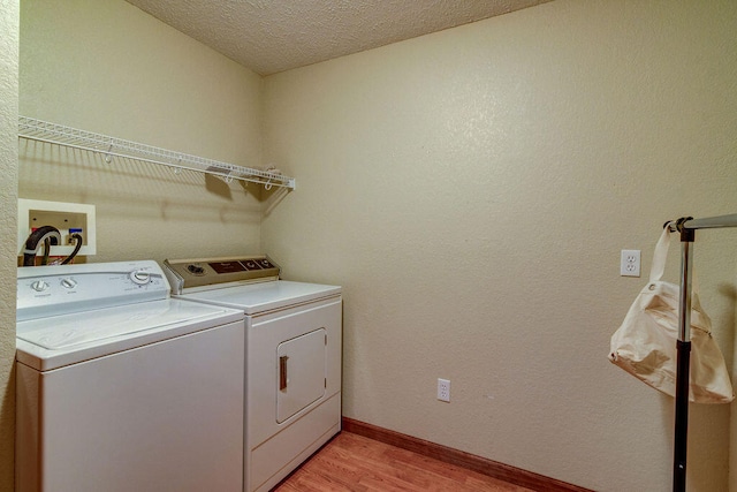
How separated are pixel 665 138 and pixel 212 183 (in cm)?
237

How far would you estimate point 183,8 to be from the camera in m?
1.73

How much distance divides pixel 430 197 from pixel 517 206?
46 centimetres

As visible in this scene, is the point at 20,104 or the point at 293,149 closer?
the point at 20,104

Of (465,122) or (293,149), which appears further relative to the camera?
(293,149)

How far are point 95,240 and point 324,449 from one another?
1.63 m

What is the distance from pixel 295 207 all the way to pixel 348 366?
1.12 m

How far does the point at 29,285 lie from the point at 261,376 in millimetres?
923

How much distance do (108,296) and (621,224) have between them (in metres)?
2.26

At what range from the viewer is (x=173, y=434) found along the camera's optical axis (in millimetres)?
1160

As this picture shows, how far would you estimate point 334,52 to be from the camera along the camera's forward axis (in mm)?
2111

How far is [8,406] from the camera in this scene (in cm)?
95

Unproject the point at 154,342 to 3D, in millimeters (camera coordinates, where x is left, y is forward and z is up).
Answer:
(703, 1112, -319)

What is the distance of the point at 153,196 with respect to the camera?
186 cm

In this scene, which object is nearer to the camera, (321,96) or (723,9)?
(723,9)

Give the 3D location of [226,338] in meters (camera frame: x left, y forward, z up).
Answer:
(0.57, 1.36, -0.37)

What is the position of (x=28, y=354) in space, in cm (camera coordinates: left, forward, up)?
(92, 91, -29)

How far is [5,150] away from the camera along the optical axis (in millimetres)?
925

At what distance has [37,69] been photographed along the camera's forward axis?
1.41 m

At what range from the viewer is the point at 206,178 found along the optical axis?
7.00ft

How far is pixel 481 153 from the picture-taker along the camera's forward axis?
1.78 meters
